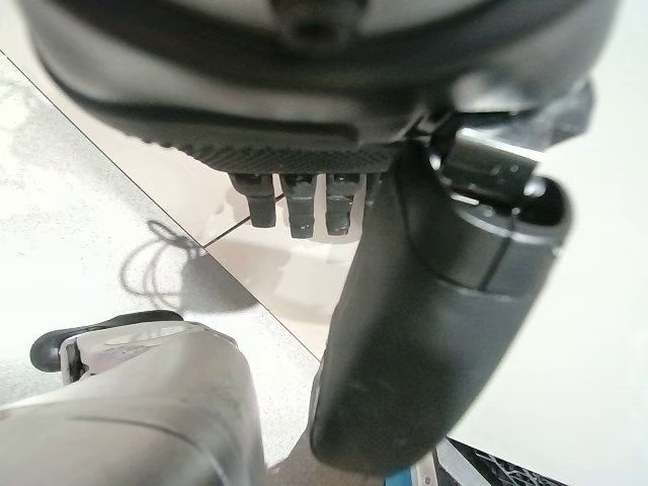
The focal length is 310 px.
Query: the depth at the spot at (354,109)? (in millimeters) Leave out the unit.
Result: 53
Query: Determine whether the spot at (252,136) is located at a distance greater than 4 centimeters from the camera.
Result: Yep.
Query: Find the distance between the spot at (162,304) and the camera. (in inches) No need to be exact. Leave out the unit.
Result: 22
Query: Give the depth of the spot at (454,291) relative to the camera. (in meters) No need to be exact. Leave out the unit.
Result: 0.05
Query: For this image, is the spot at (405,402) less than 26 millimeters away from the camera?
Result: Nope.
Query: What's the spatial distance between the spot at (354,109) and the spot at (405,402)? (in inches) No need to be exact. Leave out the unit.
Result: 2
